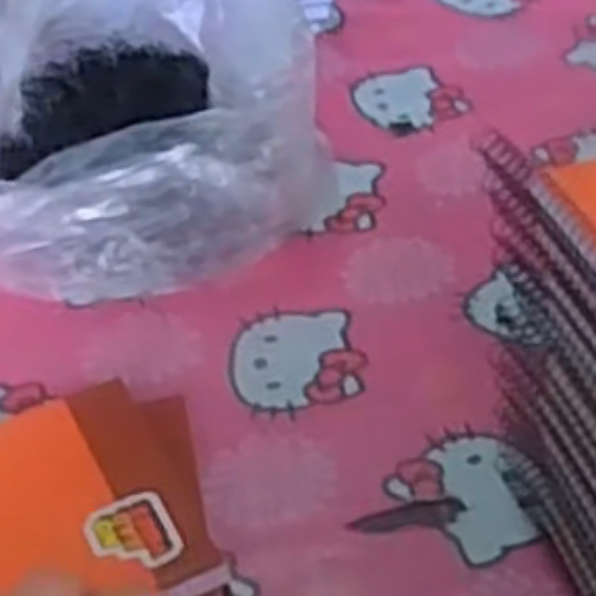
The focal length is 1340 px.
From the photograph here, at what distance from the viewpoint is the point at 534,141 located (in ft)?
2.956

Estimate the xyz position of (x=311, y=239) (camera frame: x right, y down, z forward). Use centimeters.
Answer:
(0.9, -3.7, 84.2)

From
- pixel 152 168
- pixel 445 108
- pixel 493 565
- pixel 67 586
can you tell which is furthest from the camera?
pixel 445 108

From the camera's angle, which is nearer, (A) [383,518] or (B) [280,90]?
(A) [383,518]

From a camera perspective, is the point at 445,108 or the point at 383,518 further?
the point at 445,108

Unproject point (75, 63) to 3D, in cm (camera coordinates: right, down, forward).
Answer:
(-13.9, -14.8, 85.3)

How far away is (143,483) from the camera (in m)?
0.669

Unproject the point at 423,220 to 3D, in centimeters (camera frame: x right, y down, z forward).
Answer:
(8.0, -4.9, 84.4)

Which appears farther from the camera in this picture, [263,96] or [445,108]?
[445,108]

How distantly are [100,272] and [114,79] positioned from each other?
0.129m

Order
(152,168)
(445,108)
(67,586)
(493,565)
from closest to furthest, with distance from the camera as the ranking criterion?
(67,586) → (493,565) → (152,168) → (445,108)

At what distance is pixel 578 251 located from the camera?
0.477m

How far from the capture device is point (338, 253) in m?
0.826

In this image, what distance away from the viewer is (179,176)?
758 mm

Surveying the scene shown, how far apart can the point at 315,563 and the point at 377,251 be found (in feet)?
0.792

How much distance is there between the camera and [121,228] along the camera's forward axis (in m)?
0.780

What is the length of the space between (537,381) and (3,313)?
36.8 cm

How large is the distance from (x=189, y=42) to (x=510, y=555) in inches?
16.69

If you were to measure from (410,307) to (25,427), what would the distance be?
0.227 metres

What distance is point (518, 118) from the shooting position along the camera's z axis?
927 millimetres

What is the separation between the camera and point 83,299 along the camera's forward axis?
80.5 centimetres

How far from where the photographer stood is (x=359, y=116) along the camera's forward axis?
942 millimetres

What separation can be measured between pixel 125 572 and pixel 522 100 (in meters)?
0.479
